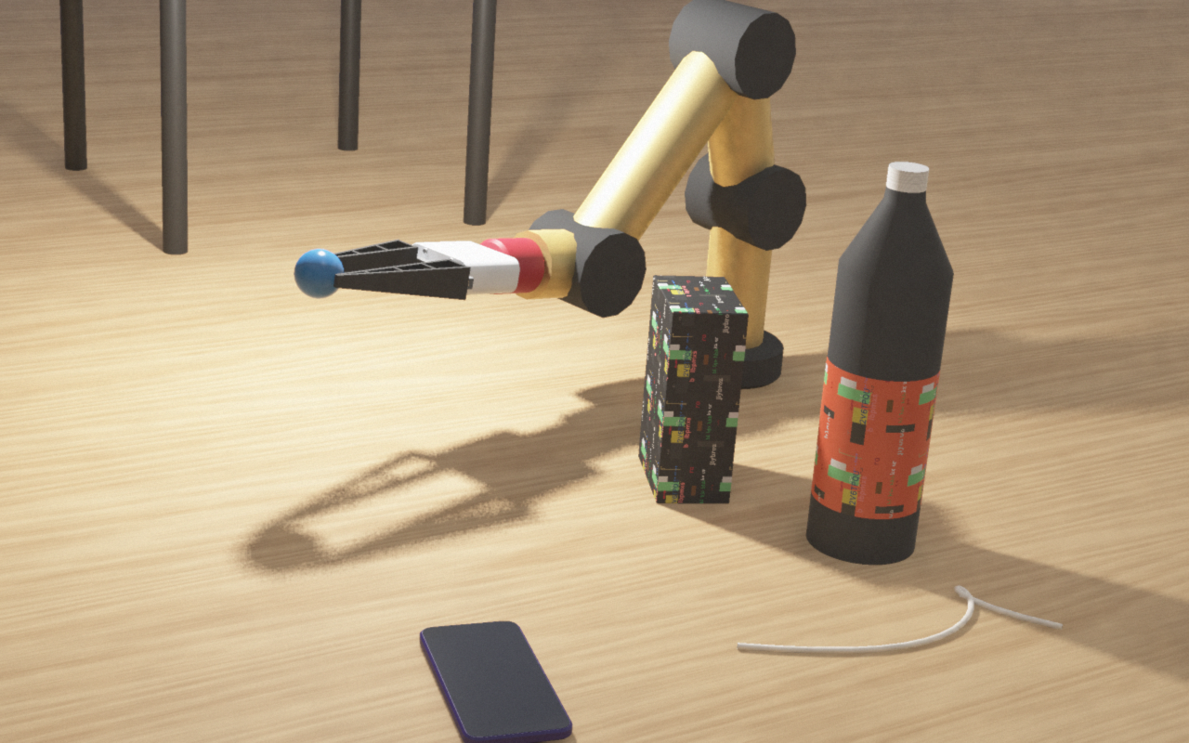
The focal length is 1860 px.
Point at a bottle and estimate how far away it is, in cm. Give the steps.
Position in the image: (881, 379)
Opposite edges: (854, 563), (911, 163)
Size in the image = √((911 - 854)² + (563 - 163)²) = 404 px
Physical size ≈ 31.7 cm
Depth = focal length · physical size / size in the image = 1860 · 31.7 / 404 = 145.9 cm
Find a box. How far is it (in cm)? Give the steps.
Position in the image: (692, 388)
Opposite edges: (683, 503), (702, 276)
Size in the image = √((702 - 683)² + (503 - 276)²) = 228 px
Physical size ≈ 19.1 cm
Depth = focal length · physical size / size in the image = 1860 · 19.1 / 228 = 155.8 cm
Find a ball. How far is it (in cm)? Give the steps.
Position in the image: (317, 273)
Opposite edges: (311, 297), (324, 250)
Size in the image = √((324 - 311)² + (297 - 250)²) = 49 px
Physical size ≈ 3.9 cm
Depth = focal length · physical size / size in the image = 1860 · 3.9 / 49 = 148.0 cm
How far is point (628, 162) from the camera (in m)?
1.688
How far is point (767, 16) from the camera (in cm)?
167.6
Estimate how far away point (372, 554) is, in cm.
142.6
